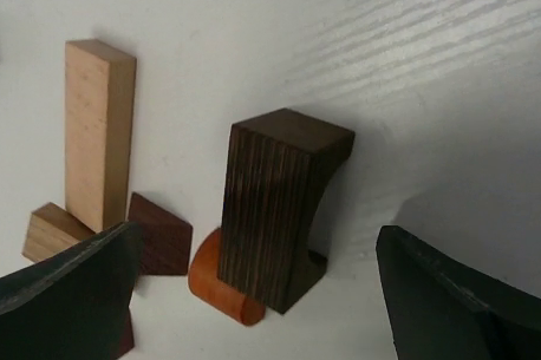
Question: Which is safer from a crop that removes the bottom part of the photo, the light tan bar or the small tan wedge at x=53, y=233?
Answer: the light tan bar

Question: Drawing a vertical divider line midway between the dark striped block at x=274, y=202 and the reddish-brown wedge at x=160, y=233, which side of it is the reddish-brown wedge at x=160, y=233 on, left or right?
Answer: left

Question: A vertical line sweeps across the photo from left to right. Which does it reach last, the dark striped block at x=274, y=202 or the light tan bar?
Answer: the dark striped block

Question: Cutting a taut straight cable from the camera to each object, which object, the dark striped block at x=274, y=202 or the light tan bar, gets the longer cable?
Answer: the light tan bar

Question: In the camera's image, would moving the reddish-brown wedge at x=160, y=233 straight to the right head it toward the small tan wedge at x=53, y=233?
Answer: no

Question: I want to add a text label beside the light tan bar on its side facing the gripper. Should it go to the left or right of the light tan bar?
Answer: right

